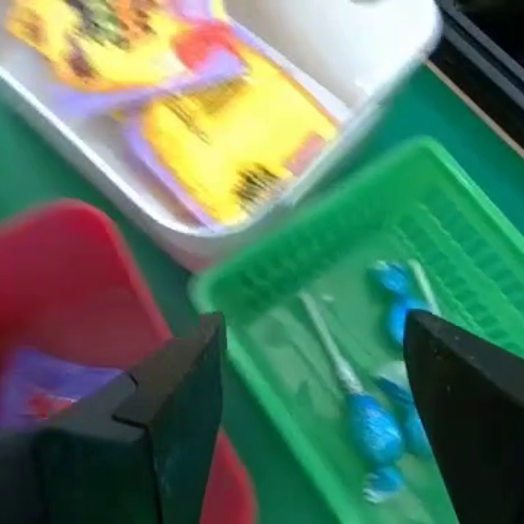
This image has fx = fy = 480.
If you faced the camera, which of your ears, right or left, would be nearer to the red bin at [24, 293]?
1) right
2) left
1) right
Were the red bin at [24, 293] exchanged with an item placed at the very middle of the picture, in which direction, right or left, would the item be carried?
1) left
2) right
1) left
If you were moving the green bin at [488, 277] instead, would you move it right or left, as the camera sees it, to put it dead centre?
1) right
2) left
2) left
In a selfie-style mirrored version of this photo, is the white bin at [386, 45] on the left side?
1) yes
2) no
1) yes
